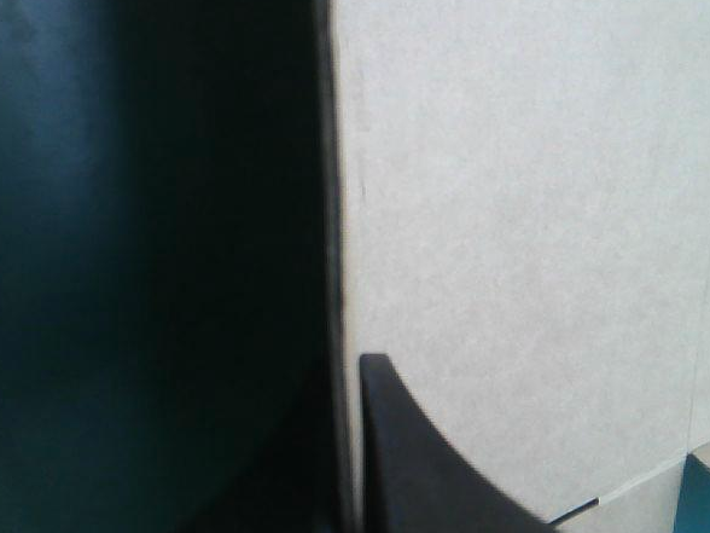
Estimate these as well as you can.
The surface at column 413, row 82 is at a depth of 0.166 metres.
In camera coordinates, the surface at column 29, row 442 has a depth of 0.143 metres.
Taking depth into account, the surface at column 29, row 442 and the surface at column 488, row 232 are 0.139 metres apart.
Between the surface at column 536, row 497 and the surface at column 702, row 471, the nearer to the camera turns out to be the surface at column 536, row 497.
